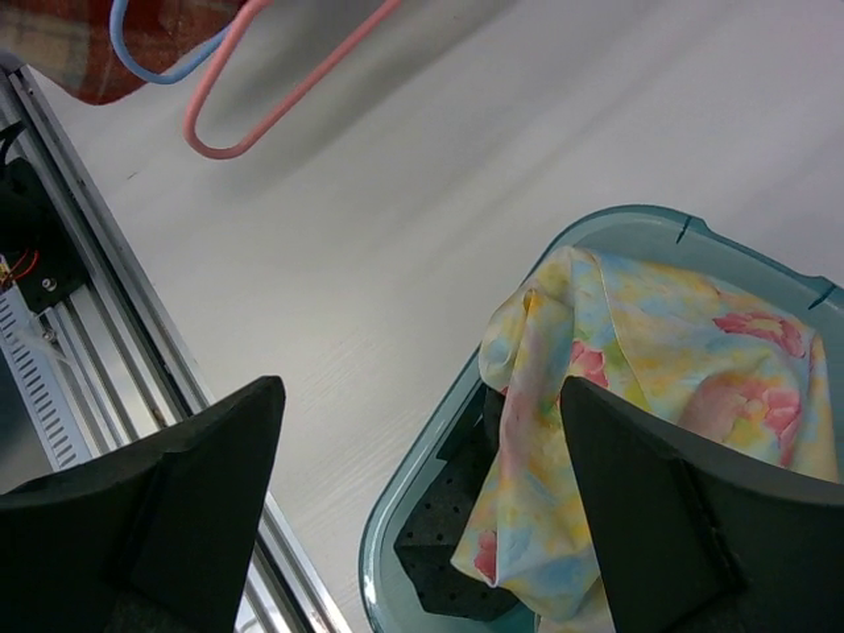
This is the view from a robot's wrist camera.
How far do I shift left or right to line up with the pastel flowered cloth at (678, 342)?
(1) right 5.8 inches (2) left 5.8 inches
(1) right 5.8 inches
